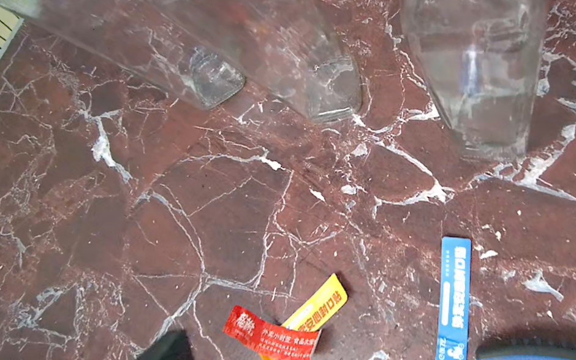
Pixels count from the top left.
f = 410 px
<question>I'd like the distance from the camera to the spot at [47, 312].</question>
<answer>~46.9 cm</answer>
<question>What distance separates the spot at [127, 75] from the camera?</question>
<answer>~49.2 cm</answer>
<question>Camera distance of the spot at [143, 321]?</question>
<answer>~41.5 cm</answer>
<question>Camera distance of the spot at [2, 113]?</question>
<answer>~57.0 cm</answer>
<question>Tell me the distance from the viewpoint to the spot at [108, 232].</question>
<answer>~45.5 cm</answer>
